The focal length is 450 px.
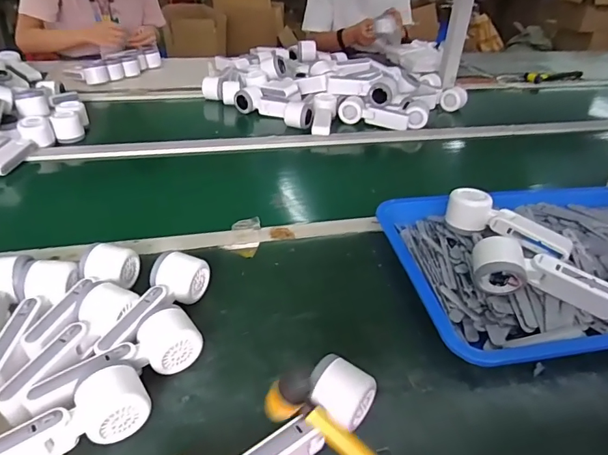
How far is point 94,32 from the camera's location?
1.602 m

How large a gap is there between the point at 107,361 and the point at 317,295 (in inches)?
10.50

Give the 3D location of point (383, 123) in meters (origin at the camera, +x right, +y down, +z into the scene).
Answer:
(0.195, -0.256, 1.120)

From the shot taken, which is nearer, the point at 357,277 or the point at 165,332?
the point at 165,332

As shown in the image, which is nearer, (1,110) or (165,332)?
(165,332)

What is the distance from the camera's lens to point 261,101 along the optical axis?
1149 mm

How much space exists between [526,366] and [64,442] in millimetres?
484

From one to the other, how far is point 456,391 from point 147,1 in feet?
5.895

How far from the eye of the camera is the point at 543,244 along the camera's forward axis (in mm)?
597

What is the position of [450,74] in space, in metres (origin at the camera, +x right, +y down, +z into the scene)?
(0.445, -0.465, 1.377)

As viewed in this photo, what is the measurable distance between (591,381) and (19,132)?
1.034 metres

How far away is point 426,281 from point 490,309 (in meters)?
0.082

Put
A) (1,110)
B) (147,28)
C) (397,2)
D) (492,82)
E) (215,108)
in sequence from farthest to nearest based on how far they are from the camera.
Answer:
(397,2), (147,28), (492,82), (215,108), (1,110)

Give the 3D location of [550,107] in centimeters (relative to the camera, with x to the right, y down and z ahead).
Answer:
(81.5, -39.7, 150.2)

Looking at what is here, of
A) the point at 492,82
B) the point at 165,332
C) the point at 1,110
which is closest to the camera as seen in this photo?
the point at 165,332

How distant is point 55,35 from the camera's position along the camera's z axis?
61.68 inches

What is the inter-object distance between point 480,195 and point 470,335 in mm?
213

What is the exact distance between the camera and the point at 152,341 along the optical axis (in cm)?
47.6

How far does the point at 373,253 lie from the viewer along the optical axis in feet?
2.268

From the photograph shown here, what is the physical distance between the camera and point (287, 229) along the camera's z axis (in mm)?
721

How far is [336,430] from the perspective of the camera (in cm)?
31.3

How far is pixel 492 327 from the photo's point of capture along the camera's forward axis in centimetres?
53.4

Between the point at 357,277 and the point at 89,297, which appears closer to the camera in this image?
the point at 89,297
